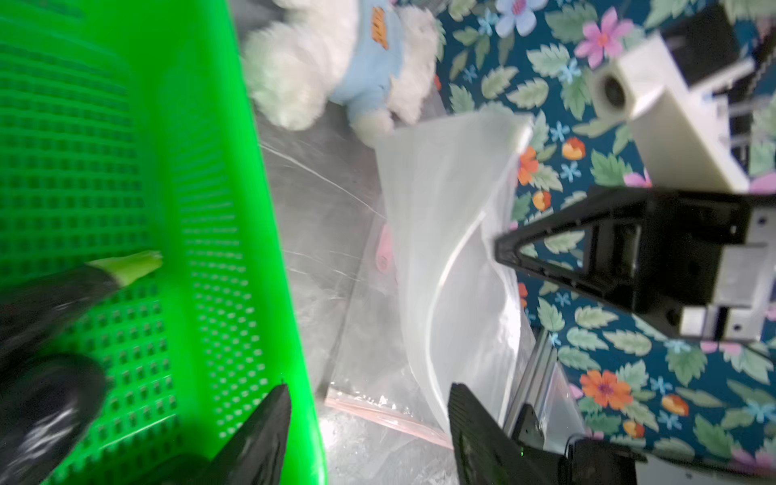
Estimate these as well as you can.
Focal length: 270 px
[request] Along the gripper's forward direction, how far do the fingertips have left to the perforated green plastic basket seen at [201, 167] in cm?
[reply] 11.1 cm
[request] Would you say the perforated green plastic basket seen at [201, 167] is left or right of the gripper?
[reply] left
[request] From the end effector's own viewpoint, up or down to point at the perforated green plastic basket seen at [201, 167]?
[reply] up
